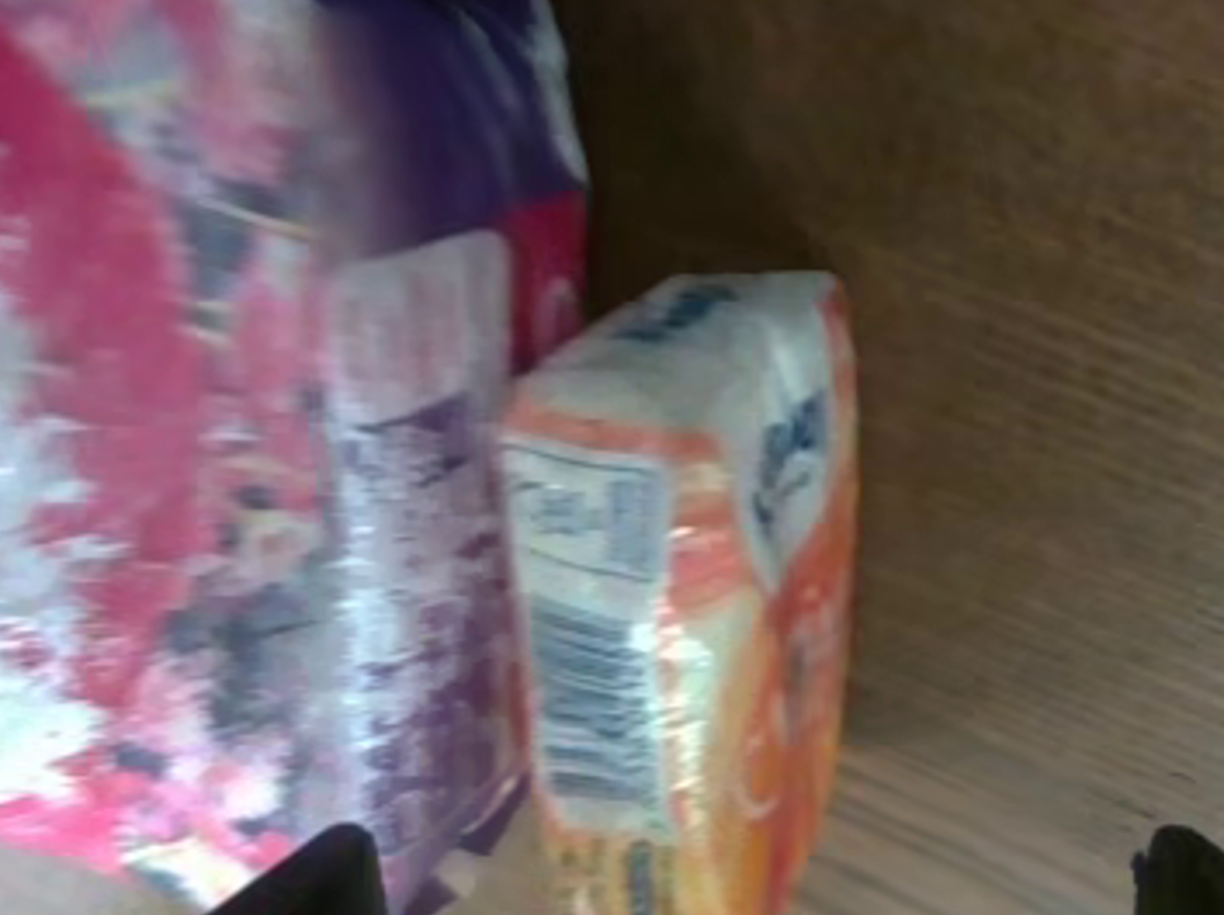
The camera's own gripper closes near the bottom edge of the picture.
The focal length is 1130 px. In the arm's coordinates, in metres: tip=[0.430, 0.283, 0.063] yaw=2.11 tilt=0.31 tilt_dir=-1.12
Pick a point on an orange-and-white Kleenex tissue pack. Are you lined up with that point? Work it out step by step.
Orange-and-white Kleenex tissue pack: pixel (688, 424)
Where the gripper would land: (898, 541)
Offset right in the picture ~ -0.013 m
Offset up in the picture ~ 0.032 m
Picture right, in the arm's axes = (cos(yaw), sin(yaw)) = (cos(2.11), sin(2.11)) = (-0.513, 0.858)
Picture up, in the arm's axes = (-sin(yaw), cos(yaw)) = (-0.858, -0.513)
Move = offset right * picture right + offset up * picture up = -0.013 * (-0.513, 0.858) + 0.032 * (-0.858, -0.513) = (-0.021, -0.028) m
Target = tip + move = (0.430, 0.283) + (-0.021, -0.028) = (0.409, 0.255) m
Distance to move = sqrt((-0.021)**2 + (-0.028)**2) = 0.035 m
Lined up (within 0.02 m)? 0.035 >= 0.02, so no
